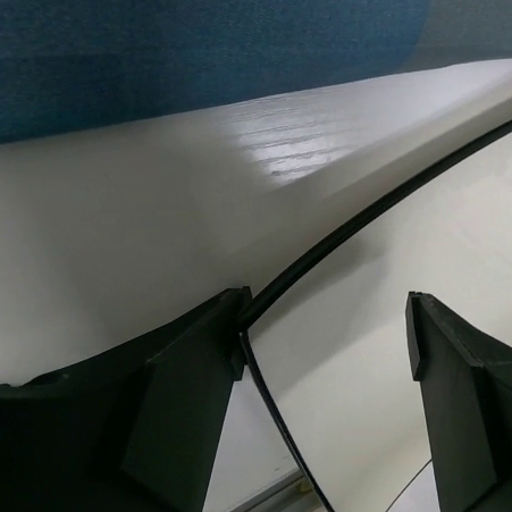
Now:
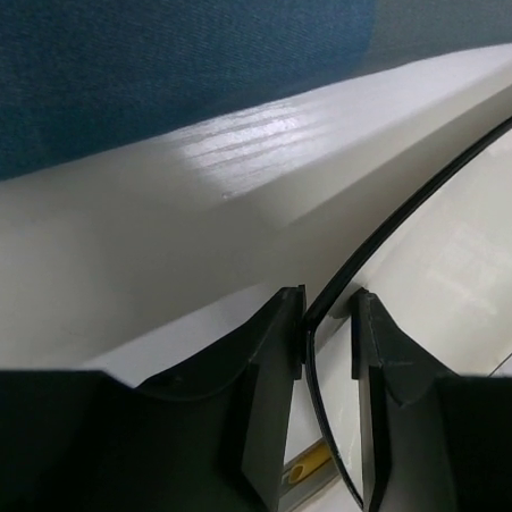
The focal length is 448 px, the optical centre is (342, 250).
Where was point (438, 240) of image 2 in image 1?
[468, 244]
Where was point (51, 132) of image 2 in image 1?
[140, 81]
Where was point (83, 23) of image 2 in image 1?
out of view
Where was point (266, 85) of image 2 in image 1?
[327, 64]
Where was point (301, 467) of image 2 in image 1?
hidden
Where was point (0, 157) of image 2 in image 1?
[95, 99]
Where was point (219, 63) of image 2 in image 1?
[289, 37]
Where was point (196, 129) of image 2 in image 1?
[259, 103]
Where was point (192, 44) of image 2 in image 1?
[268, 17]
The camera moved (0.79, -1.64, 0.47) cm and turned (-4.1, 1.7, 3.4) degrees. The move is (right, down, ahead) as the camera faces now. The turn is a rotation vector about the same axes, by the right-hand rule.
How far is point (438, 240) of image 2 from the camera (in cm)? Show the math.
Match in image 1: (468, 244)
Lens distortion: small
Corrected for the turn = (468, 244) rotated by (4.1, -1.7, -3.4) degrees = (453, 205)
Disparity in y = 205 - 240 = -35 px
Pixels from centre = 205 - 250 = -45 px
Depth = (focal length * move down - pixels from centre * move ahead) / disparity = (448 * (-1.64) - (-45) * 0.47) / (-35) = (-734.72 - (-21.15)) / (-35) = -713.57 / (-35) = 20.4 cm
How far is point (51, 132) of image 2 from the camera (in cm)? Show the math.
Match in image 1: (140, 81)
Lens distortion: small
Corrected for the turn = (140, 81) rotated by (4.1, -1.7, -3.4) degrees = (106, 54)
Disparity in y = 54 - 132 = -78 px
Pixels from centre = 54 - 250 = -196 px
Depth = (focal length * move down - pixels from centre * move ahead) / disparity = (448 * (-1.64) - (-196) * 0.47) / (-78) = (-734.72 - (-92.12)) / (-78) = -642.6 / (-78) = 8.2 cm
